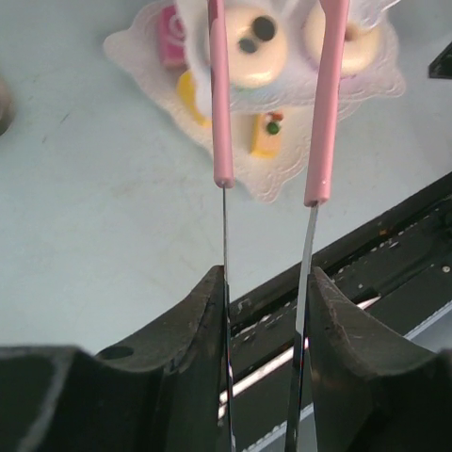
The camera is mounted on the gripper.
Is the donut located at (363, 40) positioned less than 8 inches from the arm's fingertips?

no

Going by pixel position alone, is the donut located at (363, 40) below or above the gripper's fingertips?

above

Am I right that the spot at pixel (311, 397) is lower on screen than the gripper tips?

yes

